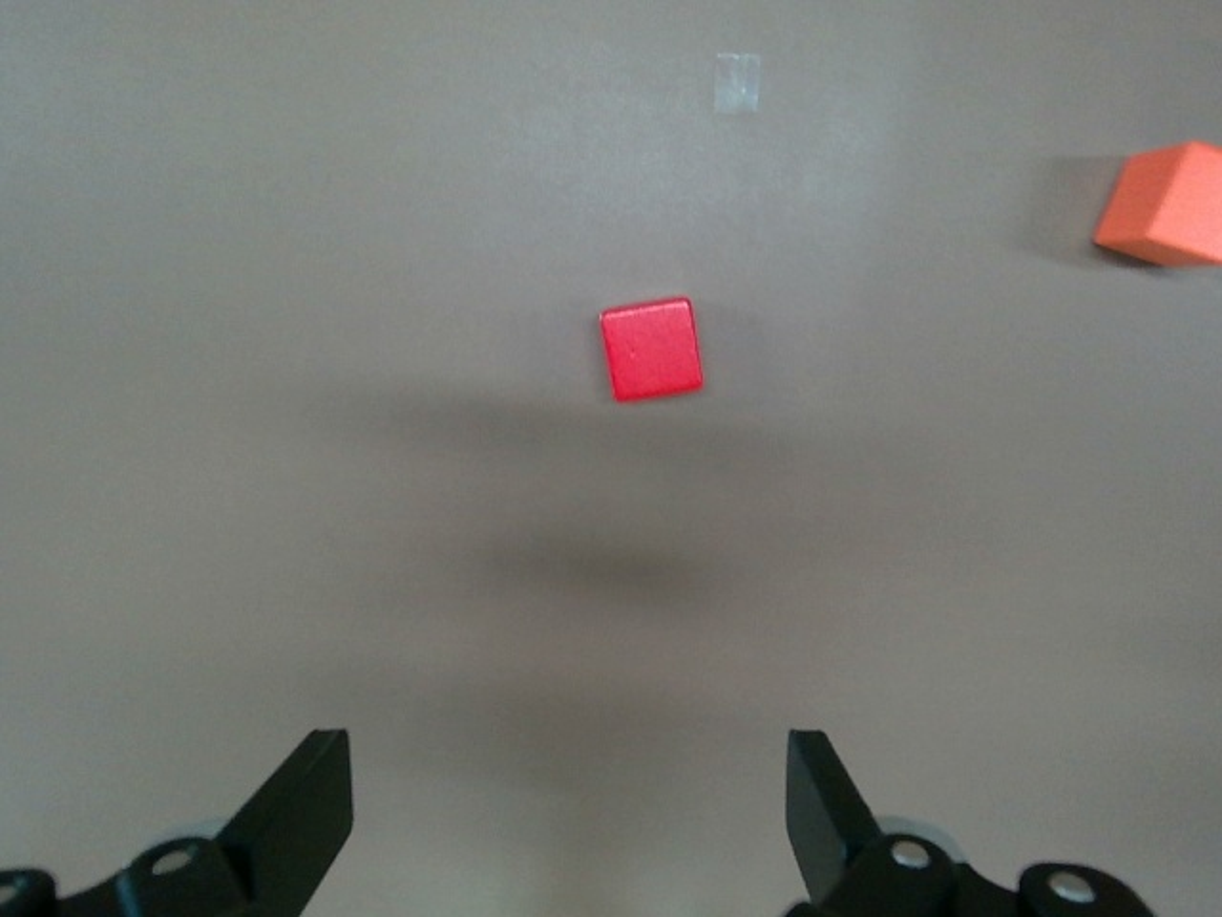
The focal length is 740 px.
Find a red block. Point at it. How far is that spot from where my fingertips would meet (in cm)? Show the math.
Where the fingertips would meet: at (570, 746), depth ≈ 16.4 cm
Red block: at (652, 344), depth ≈ 39.5 cm
Ahead = object depth - fingertip depth = 39.5 - 16.4 = 23.1 cm
Right of the fingertips ≈ 2.9 cm
Down from the fingertips ≈ -12.7 cm
Distance = sqrt(ahead^2 + right^2 + down^2) = sqrt(23.1^2 + 2.9^2 + (-12.7)^2) = 26.5 cm
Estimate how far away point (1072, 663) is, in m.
0.491
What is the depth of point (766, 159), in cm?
41.3
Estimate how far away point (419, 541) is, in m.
0.476
